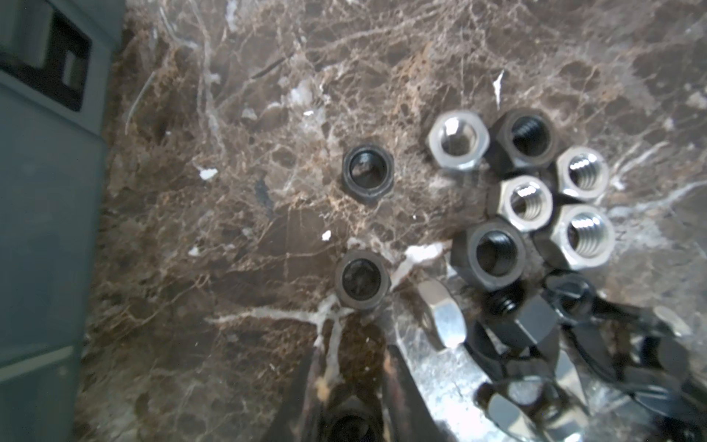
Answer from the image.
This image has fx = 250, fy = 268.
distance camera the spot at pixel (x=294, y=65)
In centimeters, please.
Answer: Estimated at 11.3 centimeters.
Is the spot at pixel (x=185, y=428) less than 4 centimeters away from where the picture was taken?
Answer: No
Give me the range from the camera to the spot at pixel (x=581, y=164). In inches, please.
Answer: I'd estimate 4.2 inches.
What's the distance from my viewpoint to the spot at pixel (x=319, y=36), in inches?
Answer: 4.5 inches.
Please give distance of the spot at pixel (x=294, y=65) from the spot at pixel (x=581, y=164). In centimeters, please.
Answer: About 13.2 centimeters apart.
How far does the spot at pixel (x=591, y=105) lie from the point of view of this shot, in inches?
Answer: It's roughly 4.6 inches from the lens.
